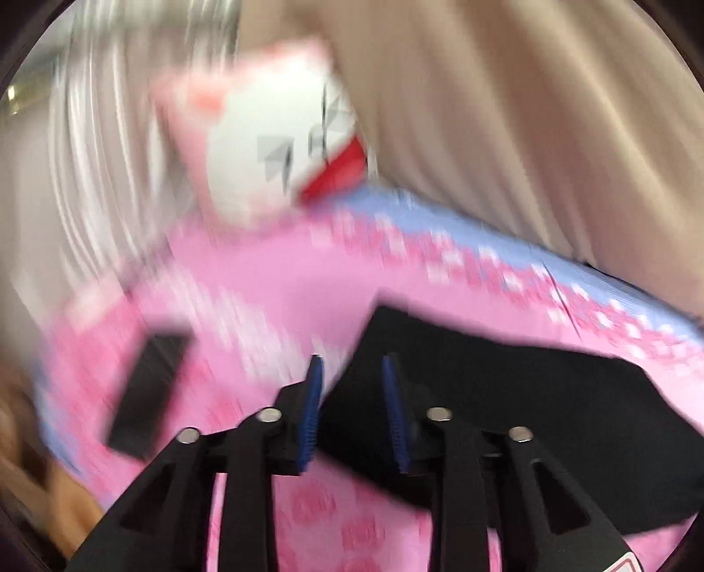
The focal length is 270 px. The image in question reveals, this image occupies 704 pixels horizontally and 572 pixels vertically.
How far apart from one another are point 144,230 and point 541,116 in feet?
2.250

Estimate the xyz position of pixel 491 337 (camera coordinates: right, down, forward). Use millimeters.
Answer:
(143, 44, 255)

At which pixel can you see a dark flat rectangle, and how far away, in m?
[150, 387], 0.199 m

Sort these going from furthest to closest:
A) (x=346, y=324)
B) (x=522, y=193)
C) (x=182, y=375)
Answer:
1. (x=522, y=193)
2. (x=346, y=324)
3. (x=182, y=375)

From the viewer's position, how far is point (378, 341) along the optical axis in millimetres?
242

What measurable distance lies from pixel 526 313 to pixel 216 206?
48.7cm

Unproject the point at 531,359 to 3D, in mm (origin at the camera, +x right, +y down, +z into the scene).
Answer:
(179, 65, 227)

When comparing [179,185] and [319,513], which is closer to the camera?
[319,513]

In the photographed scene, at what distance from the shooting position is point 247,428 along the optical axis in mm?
70

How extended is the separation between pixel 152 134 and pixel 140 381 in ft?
1.321

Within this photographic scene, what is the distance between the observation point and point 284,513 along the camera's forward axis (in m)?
0.143

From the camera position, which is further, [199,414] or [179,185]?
[179,185]

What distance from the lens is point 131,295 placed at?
31.3cm

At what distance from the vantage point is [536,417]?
18.6 cm

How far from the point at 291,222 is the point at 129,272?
316 millimetres

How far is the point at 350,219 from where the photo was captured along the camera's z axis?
0.486 meters

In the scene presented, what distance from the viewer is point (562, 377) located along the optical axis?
0.679ft

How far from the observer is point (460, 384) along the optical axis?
0.220 metres
